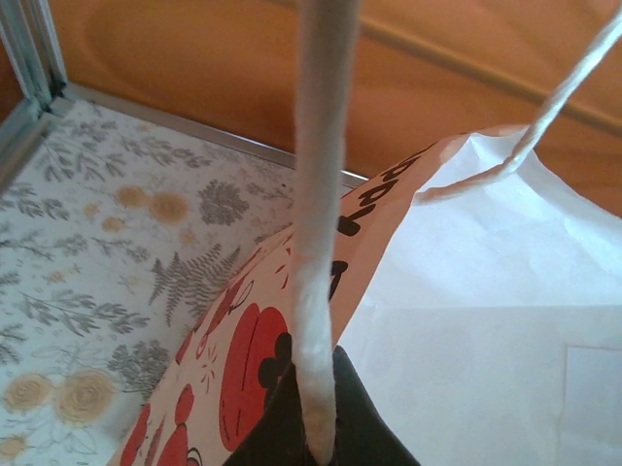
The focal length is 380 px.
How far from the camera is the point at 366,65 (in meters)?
0.42

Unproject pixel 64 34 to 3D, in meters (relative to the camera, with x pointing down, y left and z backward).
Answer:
(-0.229, 0.286, -0.434)

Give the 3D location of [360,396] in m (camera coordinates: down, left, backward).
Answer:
(0.029, -0.008, -0.066)

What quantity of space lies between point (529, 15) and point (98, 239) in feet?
1.54

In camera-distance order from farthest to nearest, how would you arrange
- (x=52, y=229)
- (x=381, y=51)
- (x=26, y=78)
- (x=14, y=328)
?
(x=26, y=78) > (x=381, y=51) > (x=52, y=229) > (x=14, y=328)

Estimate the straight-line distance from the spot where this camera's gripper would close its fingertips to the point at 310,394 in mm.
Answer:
29

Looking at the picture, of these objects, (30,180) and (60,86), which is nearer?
(30,180)

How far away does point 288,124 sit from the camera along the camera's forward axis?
1.638 ft

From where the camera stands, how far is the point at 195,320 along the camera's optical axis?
36.3 centimetres

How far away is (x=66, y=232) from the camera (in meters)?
0.37

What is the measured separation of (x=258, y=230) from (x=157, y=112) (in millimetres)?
215

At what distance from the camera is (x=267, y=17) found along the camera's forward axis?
39.0cm

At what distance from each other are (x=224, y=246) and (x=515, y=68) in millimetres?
366

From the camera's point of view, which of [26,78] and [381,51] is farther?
[26,78]

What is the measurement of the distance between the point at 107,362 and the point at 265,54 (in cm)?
35.0

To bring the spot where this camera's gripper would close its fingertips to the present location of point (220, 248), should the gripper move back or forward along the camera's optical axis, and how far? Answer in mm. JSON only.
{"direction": "forward", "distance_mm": 314}

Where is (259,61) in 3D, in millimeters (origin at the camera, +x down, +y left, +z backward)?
(-195, 59, -432)

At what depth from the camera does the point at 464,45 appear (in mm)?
389

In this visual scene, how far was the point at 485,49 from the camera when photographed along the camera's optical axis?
1.275 feet

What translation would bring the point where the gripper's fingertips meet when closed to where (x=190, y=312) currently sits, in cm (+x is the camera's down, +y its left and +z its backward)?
(4.4, 11.8, -27.0)

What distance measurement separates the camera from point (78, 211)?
1.252 feet

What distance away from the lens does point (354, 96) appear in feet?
1.49

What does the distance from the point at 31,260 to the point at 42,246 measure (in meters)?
0.02

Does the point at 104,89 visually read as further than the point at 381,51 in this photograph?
Yes

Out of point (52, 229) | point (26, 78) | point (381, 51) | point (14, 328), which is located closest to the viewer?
point (14, 328)

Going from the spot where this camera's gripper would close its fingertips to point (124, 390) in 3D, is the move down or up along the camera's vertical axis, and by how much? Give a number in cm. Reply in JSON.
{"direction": "down", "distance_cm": 10.1}

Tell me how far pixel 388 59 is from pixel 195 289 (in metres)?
0.32
